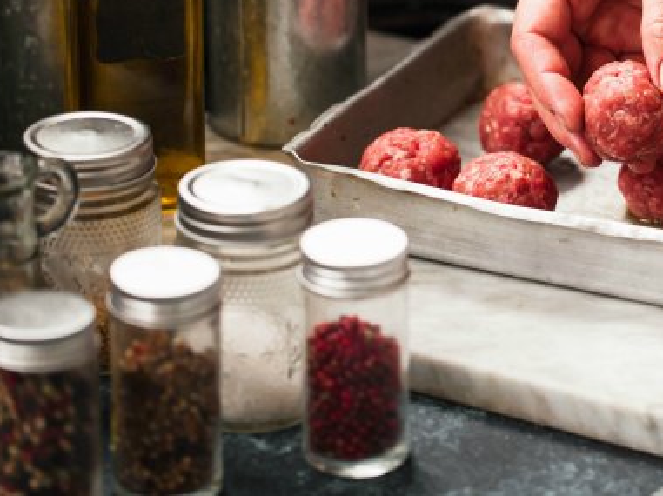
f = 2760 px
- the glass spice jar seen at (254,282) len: 9.6 cm.
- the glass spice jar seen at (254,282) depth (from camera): 98.6 cm.
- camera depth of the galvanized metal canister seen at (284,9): 120.8 cm.
